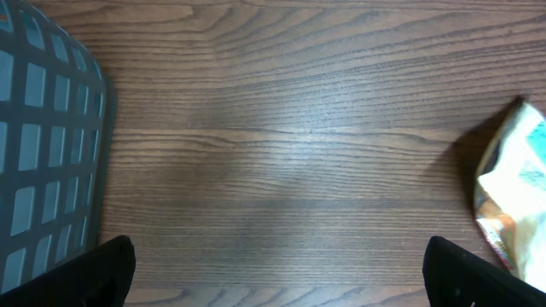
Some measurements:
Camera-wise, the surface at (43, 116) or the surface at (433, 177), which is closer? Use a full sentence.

Checking the surface at (43, 116) against the surface at (433, 177), the one with less depth is the surface at (43, 116).

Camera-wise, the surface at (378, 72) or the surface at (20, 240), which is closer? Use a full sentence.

Checking the surface at (378, 72) against the surface at (20, 240), the one with less depth is the surface at (20, 240).

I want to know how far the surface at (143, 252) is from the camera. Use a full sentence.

In this image, the depth of the surface at (143, 252) is roughly 28.1 cm.

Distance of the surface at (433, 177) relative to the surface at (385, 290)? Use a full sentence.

The direct distance between the surface at (385, 290) and the surface at (433, 177) works out to 12.8 cm.

